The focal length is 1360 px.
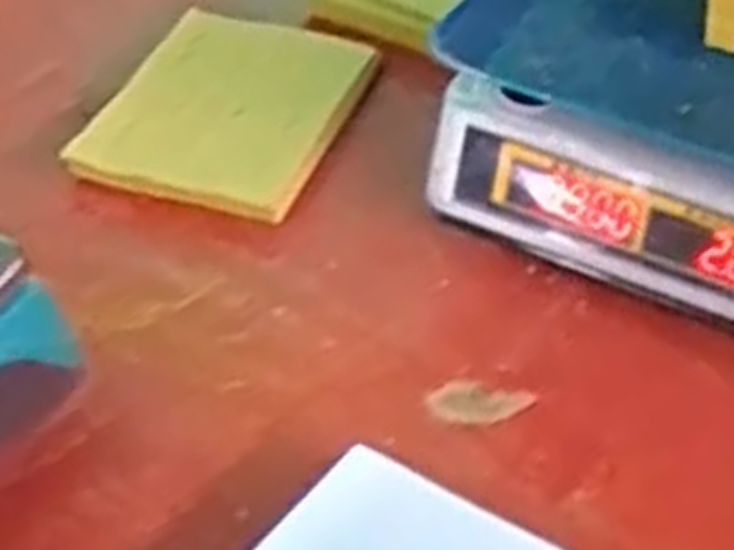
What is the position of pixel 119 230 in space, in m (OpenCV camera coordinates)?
(-0.125, -0.023, 0.713)

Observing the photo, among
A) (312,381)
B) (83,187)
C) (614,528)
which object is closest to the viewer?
(614,528)

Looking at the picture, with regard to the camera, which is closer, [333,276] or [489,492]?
[489,492]

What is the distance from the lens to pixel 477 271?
0.69m

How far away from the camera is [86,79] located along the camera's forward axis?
81.5 cm

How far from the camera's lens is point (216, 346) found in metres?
0.66

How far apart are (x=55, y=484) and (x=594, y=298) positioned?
0.27 metres

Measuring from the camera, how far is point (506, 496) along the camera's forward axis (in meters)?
0.59

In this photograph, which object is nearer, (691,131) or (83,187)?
(691,131)

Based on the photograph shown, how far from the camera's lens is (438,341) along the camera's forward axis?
0.65 meters

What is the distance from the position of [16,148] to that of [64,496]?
0.812 feet

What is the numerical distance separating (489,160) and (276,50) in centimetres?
20.3

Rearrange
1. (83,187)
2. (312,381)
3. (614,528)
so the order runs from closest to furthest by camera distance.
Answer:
(614,528) → (312,381) → (83,187)

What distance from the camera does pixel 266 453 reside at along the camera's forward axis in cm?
61.2

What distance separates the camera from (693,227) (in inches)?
24.67

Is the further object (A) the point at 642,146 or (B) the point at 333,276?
(B) the point at 333,276

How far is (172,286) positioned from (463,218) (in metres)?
0.15

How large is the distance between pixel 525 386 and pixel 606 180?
0.10 meters

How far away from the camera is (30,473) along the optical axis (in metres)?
0.60

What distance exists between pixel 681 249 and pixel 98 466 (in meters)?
0.28

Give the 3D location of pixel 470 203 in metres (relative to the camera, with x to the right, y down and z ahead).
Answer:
(0.052, -0.036, 0.680)

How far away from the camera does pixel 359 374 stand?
64.1 centimetres

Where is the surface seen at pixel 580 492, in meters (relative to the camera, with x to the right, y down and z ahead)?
(0.093, 0.095, 0.592)
